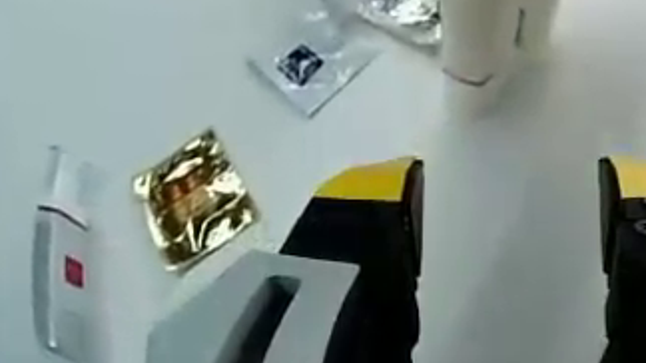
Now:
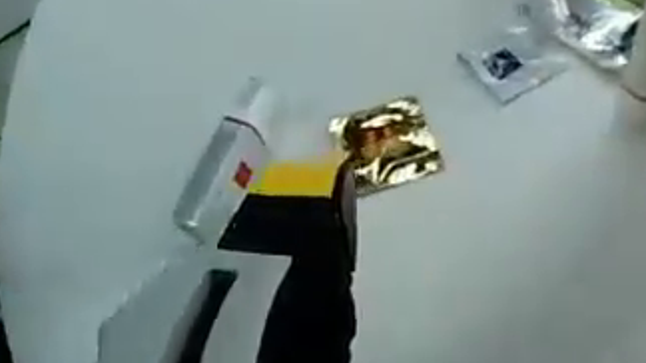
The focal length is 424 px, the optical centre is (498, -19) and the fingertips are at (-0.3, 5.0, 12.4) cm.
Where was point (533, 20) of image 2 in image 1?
[328, 3]
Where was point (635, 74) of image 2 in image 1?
[452, 55]
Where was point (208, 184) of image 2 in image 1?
[47, 292]
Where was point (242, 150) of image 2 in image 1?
[61, 243]
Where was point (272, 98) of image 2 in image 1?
[74, 169]
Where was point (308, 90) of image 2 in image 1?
[108, 148]
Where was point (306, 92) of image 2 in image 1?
[107, 151]
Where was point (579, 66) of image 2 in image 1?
[393, 48]
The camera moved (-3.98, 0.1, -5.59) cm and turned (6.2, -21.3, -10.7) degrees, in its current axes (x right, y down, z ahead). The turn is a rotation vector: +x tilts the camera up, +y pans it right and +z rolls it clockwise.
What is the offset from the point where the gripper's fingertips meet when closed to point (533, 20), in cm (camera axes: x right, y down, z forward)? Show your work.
Match in image 1: (328, 3)
Lens distortion: too large to triangulate
Depth by eye: about 34.2 cm
Right of the camera = (x - centre x) * depth / focal length = (533 - 498) * 34.2 / 424 = 2.8 cm
Down from the camera = (y - centre y) * depth / focal length = (20 - (-19)) * 34.2 / 424 = 3.1 cm
Offset = (right, down, depth) - fingertips = (2.8, 3.1, 34.2) - (-0.3, 5.0, 12.4) = (3.1, -1.9, 21.8) cm
Is that point where the fingertips would close? no
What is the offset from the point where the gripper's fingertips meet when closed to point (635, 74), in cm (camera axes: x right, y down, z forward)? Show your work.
Match in image 1: (452, 55)
Lens distortion: too large to triangulate
Depth by eye: about 23.2 cm
Right of the camera: about 7.9 cm
Down from the camera: about 5.4 cm
Offset = (right, down, depth) - fingertips = (7.9, 5.4, 23.2) - (-0.3, 5.0, 12.4) = (8.2, 0.4, 10.8) cm
Is that point where the fingertips would close? no
